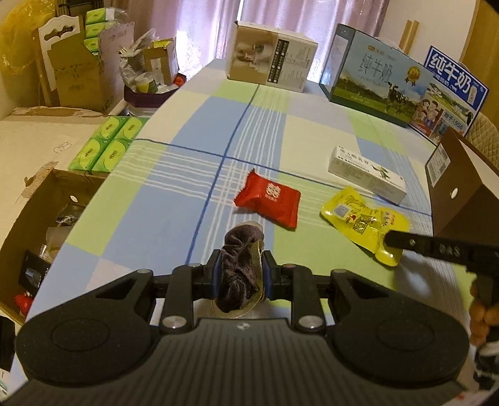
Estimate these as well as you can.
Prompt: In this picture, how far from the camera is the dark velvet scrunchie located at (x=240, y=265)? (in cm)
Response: 14 centimeters

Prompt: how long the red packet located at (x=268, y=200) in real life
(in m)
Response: 0.06 meters

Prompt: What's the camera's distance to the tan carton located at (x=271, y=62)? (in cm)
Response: 45 centimeters

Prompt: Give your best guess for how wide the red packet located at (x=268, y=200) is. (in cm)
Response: 4 centimeters

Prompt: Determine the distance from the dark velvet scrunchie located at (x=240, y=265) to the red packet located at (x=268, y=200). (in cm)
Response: 10 centimeters

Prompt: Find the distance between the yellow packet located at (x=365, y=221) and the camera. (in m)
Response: 0.24 meters

